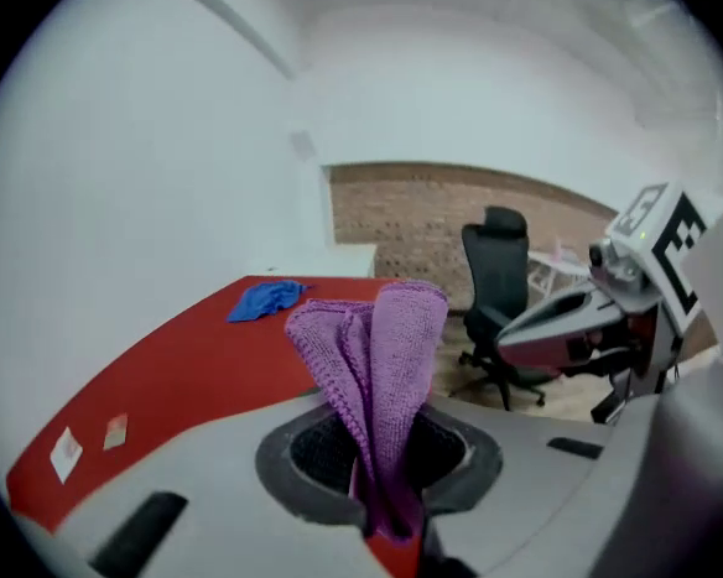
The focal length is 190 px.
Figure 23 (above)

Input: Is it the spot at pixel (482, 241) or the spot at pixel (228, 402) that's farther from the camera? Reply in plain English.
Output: The more distant is the spot at pixel (482, 241).
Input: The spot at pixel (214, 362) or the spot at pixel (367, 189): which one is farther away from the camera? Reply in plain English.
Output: the spot at pixel (367, 189)
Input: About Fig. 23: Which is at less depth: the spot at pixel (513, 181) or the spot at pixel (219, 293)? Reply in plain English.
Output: The spot at pixel (219, 293) is closer to the camera.
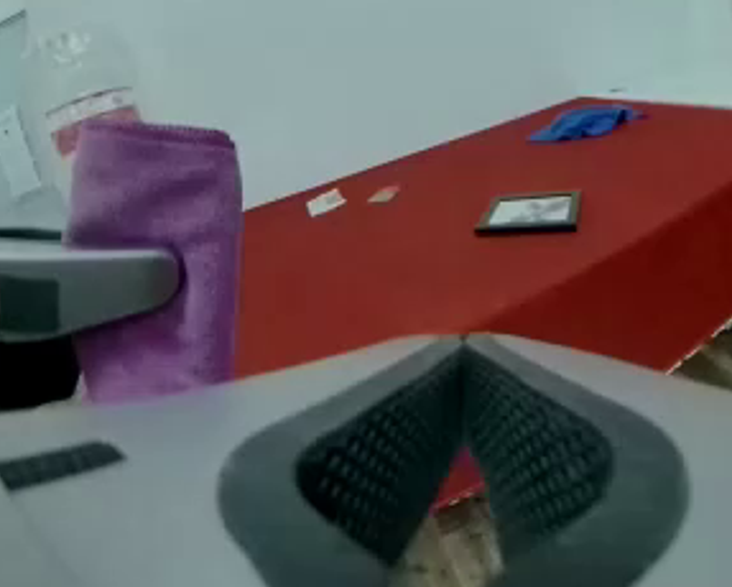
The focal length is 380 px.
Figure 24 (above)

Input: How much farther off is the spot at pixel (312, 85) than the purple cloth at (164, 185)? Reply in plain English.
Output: The spot at pixel (312, 85) is 81.1 centimeters farther back.
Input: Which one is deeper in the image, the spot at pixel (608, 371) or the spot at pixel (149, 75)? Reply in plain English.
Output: I think the spot at pixel (149, 75).
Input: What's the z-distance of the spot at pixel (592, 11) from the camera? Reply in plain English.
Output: About 91.0 centimeters.
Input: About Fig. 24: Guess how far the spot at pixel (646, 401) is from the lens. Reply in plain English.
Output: The depth is 7.0 centimeters.
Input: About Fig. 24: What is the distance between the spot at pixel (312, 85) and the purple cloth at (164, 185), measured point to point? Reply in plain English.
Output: I'd say 96.4 centimeters.
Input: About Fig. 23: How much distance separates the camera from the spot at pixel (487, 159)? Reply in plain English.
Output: The camera is 117.0 centimeters from the spot at pixel (487, 159).
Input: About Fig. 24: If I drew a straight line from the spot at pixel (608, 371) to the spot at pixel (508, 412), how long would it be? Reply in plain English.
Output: Roughly 2.6 centimeters in a straight line.
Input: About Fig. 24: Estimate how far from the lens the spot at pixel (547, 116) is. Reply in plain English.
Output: Roughly 99.4 centimeters.
